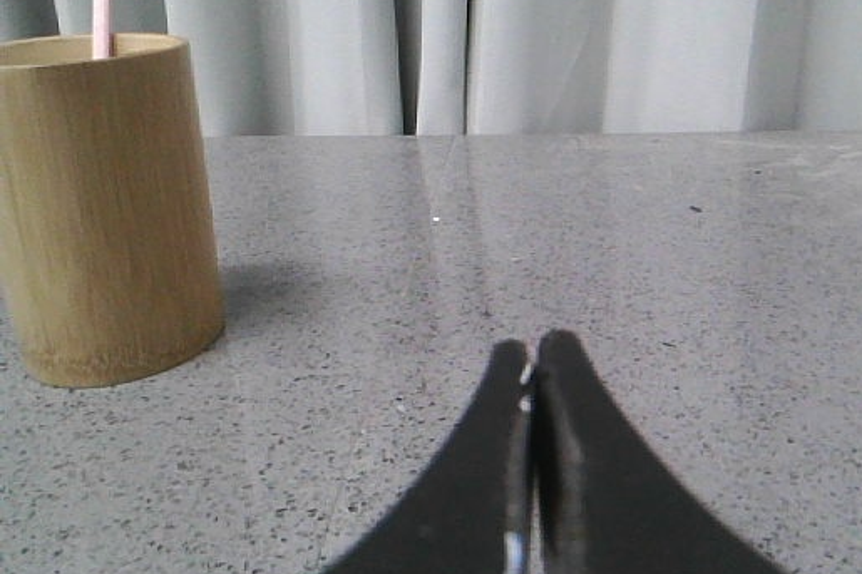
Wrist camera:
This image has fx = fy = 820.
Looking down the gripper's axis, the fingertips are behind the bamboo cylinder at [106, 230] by 183 millimetres.
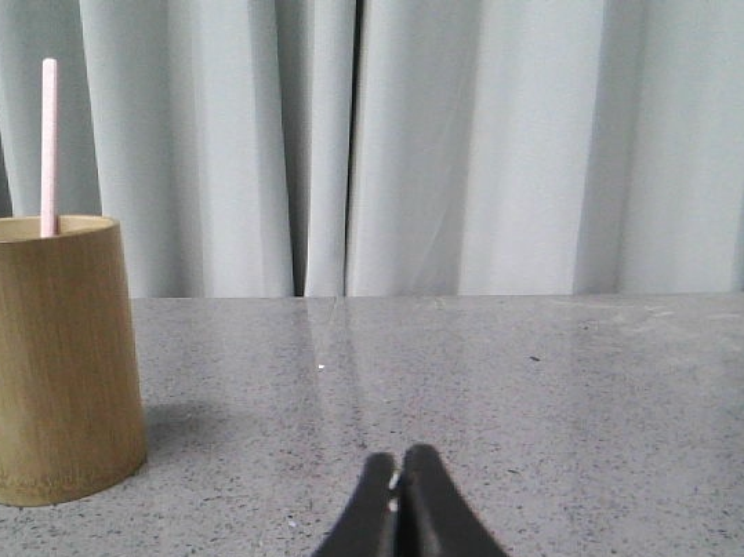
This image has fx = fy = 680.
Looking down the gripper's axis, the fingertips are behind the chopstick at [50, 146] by 268 millimetres.
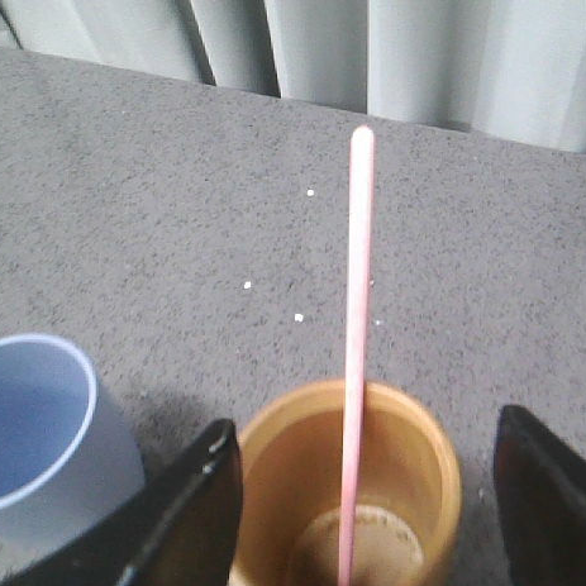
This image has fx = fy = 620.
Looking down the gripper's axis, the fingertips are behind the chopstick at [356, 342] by 97 millimetres.
